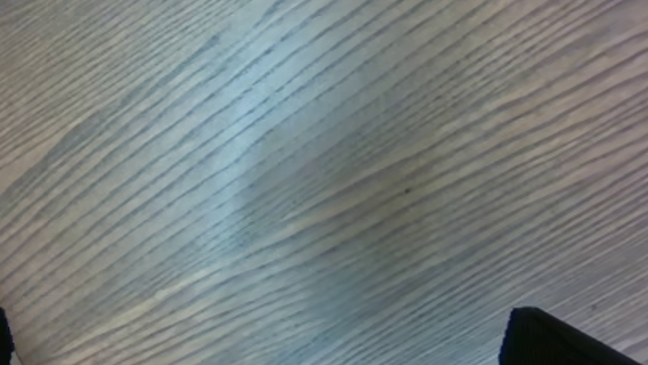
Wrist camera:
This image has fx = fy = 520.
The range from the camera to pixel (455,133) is 12.7 inches.
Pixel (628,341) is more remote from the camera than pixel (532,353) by 9.7 inches.
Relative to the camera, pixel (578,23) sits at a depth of 12.5 inches.
